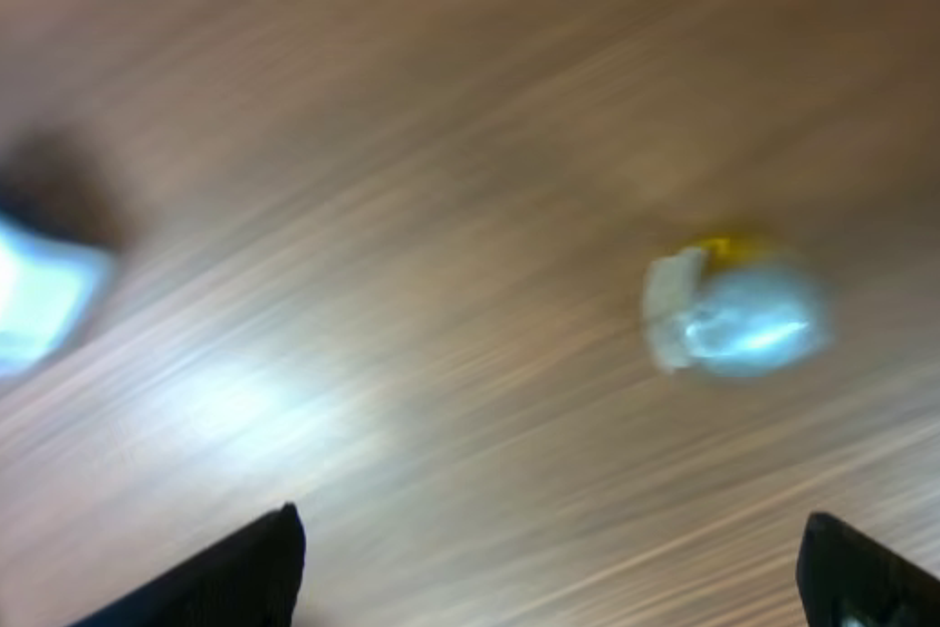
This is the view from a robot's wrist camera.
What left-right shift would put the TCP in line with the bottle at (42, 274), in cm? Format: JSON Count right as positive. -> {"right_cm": -29.6}
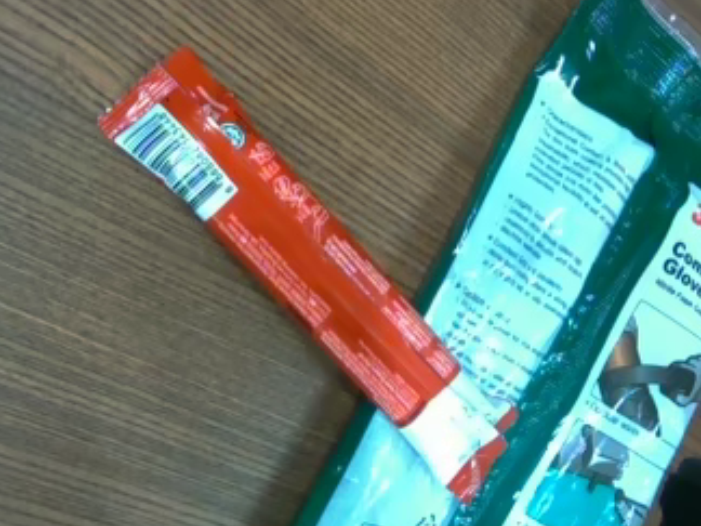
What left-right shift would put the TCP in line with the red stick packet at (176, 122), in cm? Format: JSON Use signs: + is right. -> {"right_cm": -3.5}
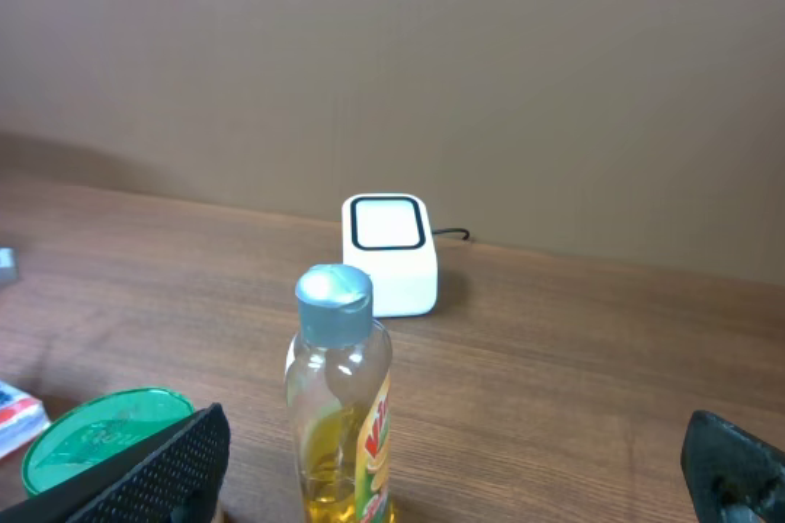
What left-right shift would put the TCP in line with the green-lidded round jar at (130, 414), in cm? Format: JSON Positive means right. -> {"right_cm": -15.7}
